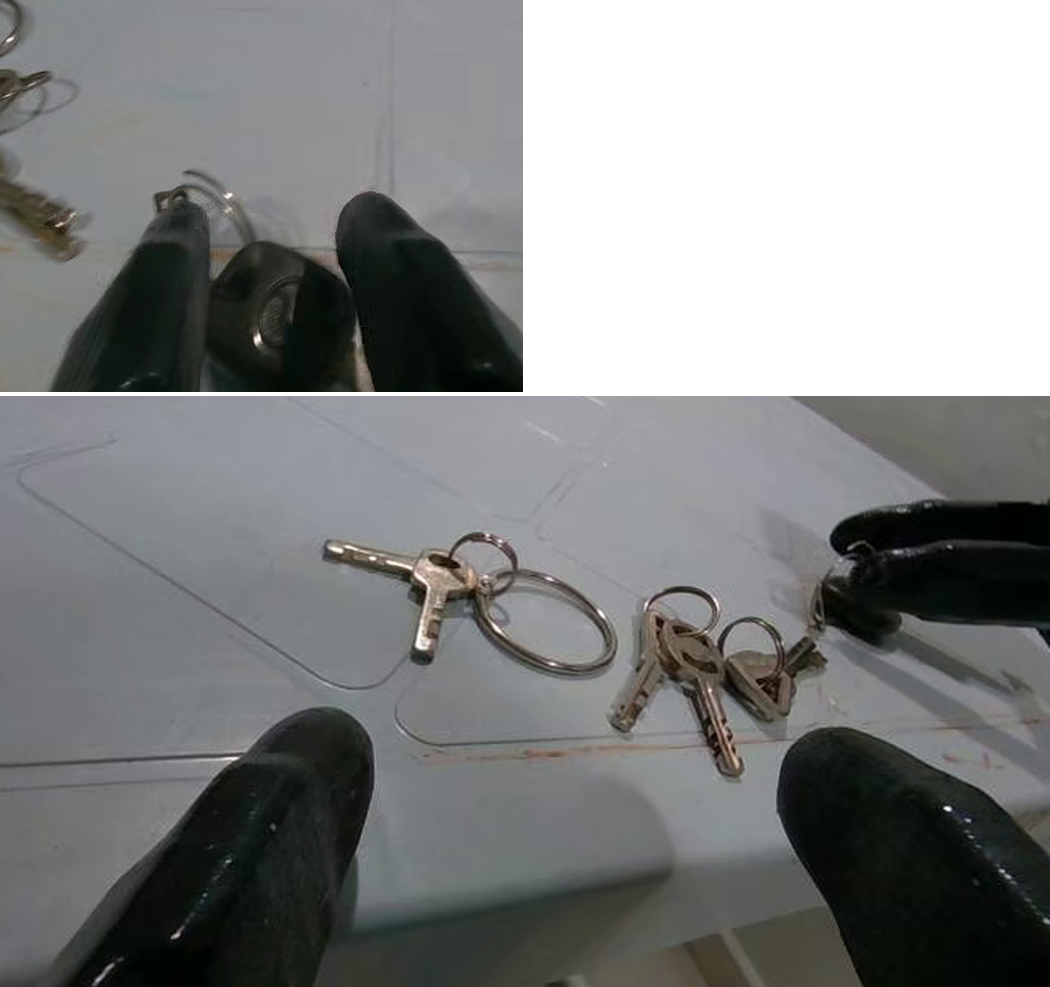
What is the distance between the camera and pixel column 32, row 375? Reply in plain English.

10.6 centimeters or so.

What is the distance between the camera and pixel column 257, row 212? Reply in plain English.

13.1 centimeters or so.

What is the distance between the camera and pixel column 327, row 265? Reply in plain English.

12.4 centimeters or so.

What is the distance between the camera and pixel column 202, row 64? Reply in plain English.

16.2 centimeters or so.

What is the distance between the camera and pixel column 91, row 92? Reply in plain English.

15.2 centimeters or so.

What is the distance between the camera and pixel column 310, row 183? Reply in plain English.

13.8 centimeters or so.

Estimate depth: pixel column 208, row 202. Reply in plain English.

I'd say 13.2 centimeters.

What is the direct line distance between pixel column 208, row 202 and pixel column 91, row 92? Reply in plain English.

It comes to 5.7 centimeters.

